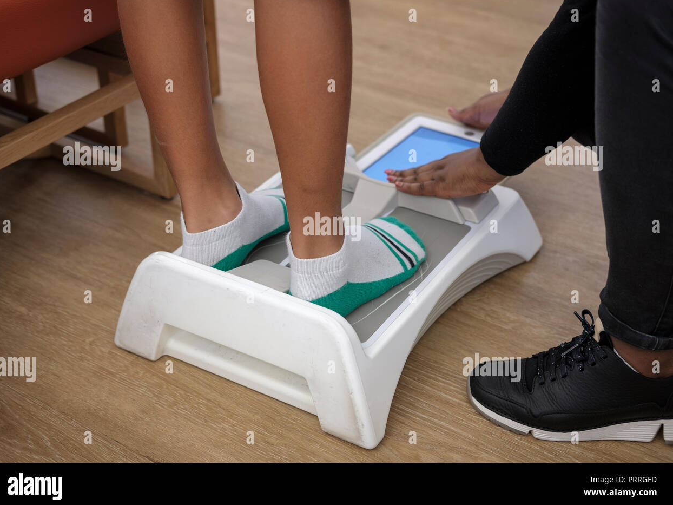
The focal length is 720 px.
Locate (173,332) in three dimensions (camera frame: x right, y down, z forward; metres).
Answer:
(-0.23, 0.11, 1.02)

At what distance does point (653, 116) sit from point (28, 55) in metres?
0.82

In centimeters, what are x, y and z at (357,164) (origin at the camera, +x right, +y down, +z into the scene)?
(4, -16, 130)

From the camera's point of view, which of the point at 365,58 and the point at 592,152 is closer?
the point at 592,152

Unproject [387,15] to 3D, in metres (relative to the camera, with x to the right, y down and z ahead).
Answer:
(0.15, -0.72, 2.19)

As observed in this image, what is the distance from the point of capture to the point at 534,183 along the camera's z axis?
1.45 meters

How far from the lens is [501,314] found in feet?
3.69

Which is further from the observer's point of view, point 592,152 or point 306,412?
point 592,152

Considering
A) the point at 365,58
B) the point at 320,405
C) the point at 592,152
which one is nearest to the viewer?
the point at 320,405

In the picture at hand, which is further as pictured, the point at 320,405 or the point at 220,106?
the point at 220,106

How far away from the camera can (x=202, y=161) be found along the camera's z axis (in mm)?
912

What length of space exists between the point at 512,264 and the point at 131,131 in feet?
2.91

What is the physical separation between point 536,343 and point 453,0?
1.55 metres

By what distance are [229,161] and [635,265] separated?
94 cm

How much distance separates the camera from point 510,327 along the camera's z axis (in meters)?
1.10

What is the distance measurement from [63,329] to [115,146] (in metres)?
0.54

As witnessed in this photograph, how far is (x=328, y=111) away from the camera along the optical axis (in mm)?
750

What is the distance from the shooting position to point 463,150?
4.24ft

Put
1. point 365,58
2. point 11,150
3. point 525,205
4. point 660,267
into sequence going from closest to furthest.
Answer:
point 660,267, point 11,150, point 525,205, point 365,58

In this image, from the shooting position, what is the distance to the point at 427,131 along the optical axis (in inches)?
56.4

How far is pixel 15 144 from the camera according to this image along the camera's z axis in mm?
1062

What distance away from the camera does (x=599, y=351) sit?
0.87 metres

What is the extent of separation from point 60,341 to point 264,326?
1.15 feet
